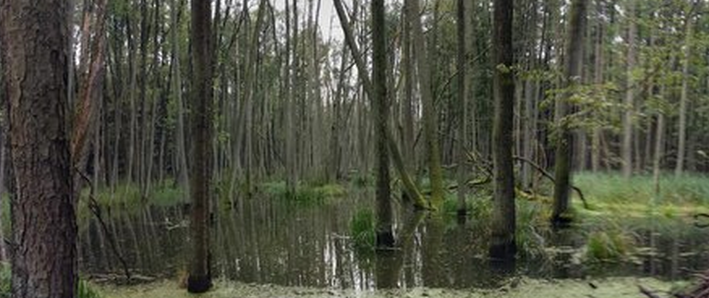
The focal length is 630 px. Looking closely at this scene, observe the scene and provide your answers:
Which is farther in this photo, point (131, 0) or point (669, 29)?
point (131, 0)

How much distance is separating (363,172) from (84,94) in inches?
910

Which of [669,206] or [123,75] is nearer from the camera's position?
[669,206]

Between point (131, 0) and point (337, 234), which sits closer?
point (337, 234)

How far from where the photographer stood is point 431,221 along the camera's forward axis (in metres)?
12.1

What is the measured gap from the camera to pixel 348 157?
102 feet

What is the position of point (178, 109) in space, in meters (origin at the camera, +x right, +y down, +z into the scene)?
(-4.25, -0.96, 15.81)

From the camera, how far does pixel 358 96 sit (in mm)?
26676

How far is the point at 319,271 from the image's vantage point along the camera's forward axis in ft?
25.6

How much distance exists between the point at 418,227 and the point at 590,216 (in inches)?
134

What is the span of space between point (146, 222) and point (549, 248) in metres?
8.63

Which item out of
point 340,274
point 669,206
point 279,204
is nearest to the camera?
point 340,274

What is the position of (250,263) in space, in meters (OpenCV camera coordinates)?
(-1.38, 1.52, 8.46)

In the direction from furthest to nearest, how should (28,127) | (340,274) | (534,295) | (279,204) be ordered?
(279,204) > (340,274) > (534,295) > (28,127)

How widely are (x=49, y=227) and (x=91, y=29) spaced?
2.08 m

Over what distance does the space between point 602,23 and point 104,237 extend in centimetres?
1814

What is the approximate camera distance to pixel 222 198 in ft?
56.9

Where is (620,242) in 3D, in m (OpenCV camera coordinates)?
(3.70, 1.29, 8.34)

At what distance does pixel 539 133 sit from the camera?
20285mm

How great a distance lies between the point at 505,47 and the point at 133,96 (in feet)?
40.5

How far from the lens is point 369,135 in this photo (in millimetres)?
26583

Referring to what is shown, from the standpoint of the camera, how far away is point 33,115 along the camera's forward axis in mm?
2580

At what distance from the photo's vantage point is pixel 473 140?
780 inches
